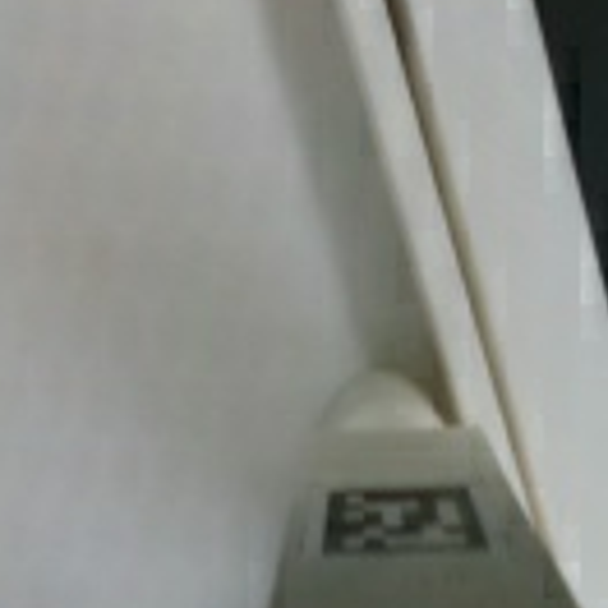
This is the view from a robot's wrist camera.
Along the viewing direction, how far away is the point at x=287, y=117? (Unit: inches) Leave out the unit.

6.1

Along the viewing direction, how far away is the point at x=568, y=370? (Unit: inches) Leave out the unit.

5.1

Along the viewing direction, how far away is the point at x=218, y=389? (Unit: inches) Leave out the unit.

6.1

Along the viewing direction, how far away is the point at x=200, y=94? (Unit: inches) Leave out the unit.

6.1

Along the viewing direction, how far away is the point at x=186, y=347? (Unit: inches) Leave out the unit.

6.2

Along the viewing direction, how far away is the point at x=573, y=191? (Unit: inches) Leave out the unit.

5.1

